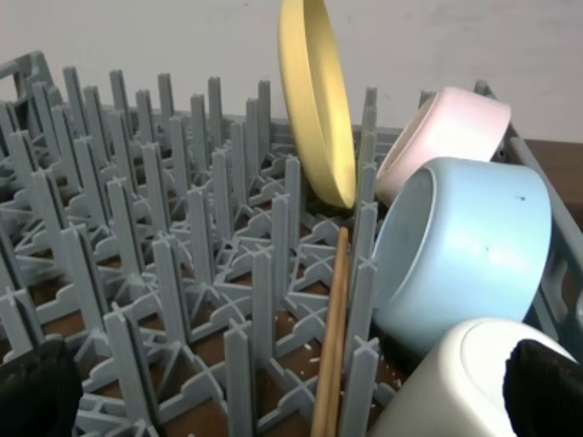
* **Euclidean distance to the thin wooden chopstick seen at (328, 353) from fingertips:** 17.9 cm
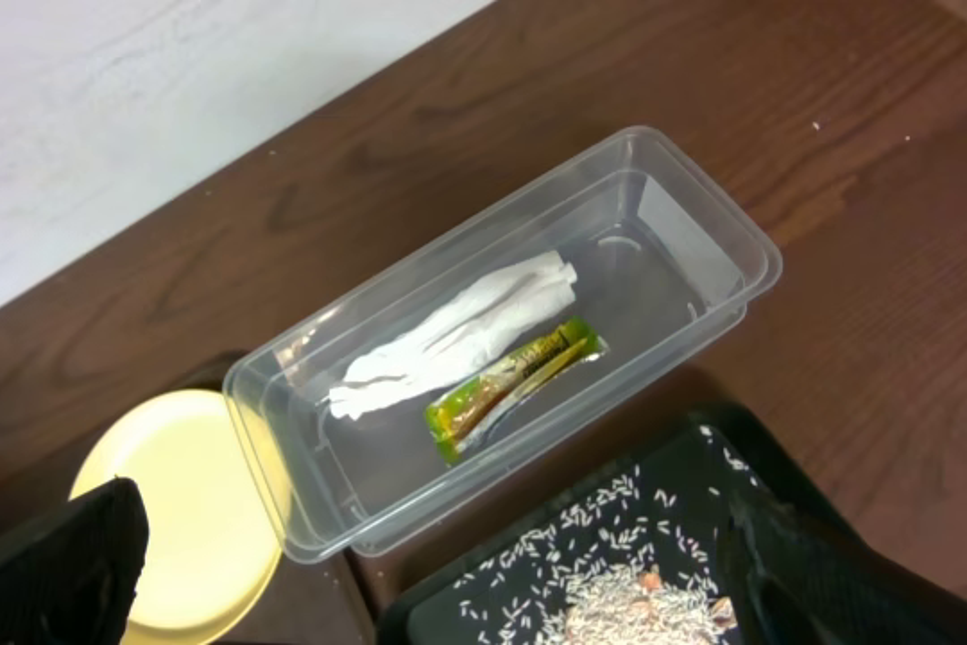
* **Euclidean distance to the yellow plate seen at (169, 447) from fingertips:** 43.2 cm
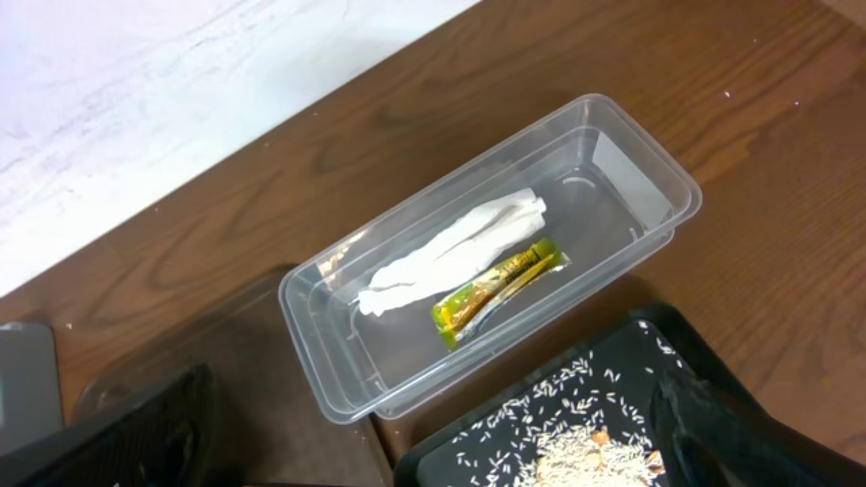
* **Euclidean distance to the white tissue seen at (501, 222) from fingertips:** 33.0 cm
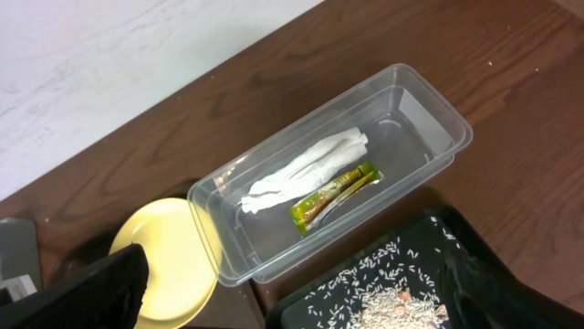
* **Euclidean distance to the white tissue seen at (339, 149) from fingertips:** 33.7 cm
